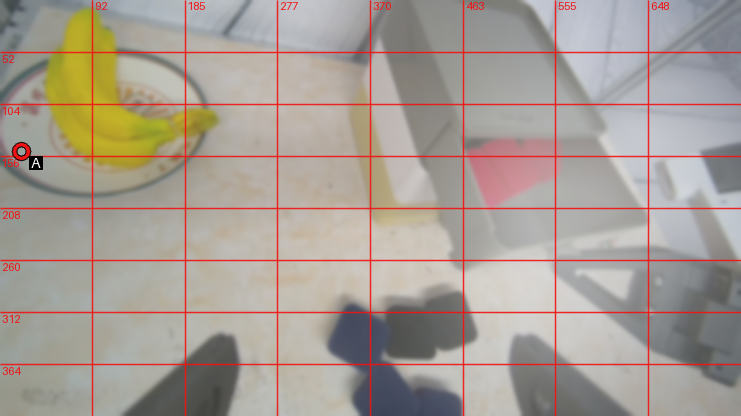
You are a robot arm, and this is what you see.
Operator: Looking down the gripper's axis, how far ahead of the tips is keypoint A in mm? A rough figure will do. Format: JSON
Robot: {"result_mm": 220}
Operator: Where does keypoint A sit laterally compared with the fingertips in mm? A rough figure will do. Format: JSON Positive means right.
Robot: {"right_mm": -353}
